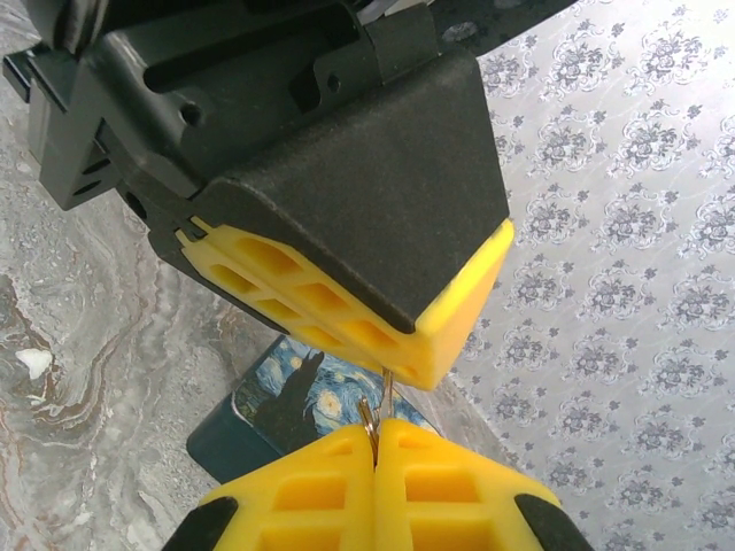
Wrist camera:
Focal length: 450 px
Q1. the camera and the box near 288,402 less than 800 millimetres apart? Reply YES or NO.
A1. YES

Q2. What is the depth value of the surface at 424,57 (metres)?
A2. about 0.085 metres

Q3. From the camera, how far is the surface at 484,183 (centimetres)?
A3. about 8.6 centimetres

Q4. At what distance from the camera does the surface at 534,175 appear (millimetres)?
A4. about 541 millimetres

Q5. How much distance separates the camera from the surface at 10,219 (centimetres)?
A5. about 33.6 centimetres

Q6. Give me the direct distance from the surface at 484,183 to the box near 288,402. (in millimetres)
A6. about 262 millimetres

